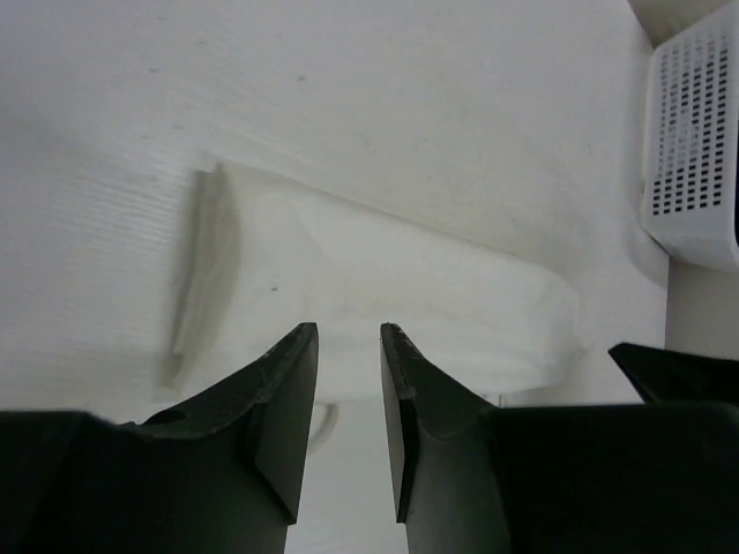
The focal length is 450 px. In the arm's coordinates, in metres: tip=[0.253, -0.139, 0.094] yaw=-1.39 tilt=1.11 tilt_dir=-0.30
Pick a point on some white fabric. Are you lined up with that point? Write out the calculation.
White fabric: at (289, 254)
Spot straight below the gripper: (236, 324)
Gap right in the image ~ 0.024 m
Gap up in the image ~ 0.033 m
Image right, in the arm's axes = (cos(yaw), sin(yaw)) = (cos(-1.39), sin(-1.39)) = (0.180, -0.984)
Image up, in the arm's axes = (-sin(yaw), cos(yaw)) = (0.984, 0.180)
Move = gap right * image right + gap up * image up = 0.024 * (0.180, -0.984) + 0.033 * (0.984, 0.180) = (0.037, -0.018) m
Target = tip + move = (0.253, -0.139) + (0.037, -0.018) = (0.290, -0.157) m
Length of the move = sqrt(0.037**2 + (-0.018)**2) = 0.041 m
Lined up (within 0.02 m)? 0.041 >= 0.02, so no
